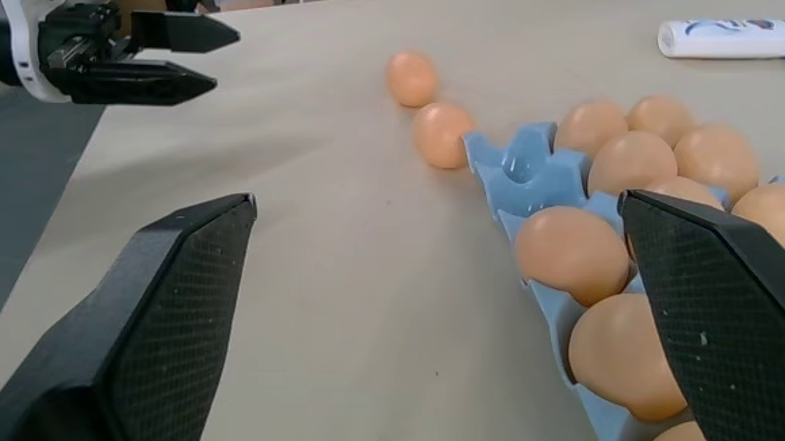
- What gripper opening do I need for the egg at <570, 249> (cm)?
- Roughly 4.6 cm.
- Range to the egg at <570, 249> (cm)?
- Roughly 21.5 cm.
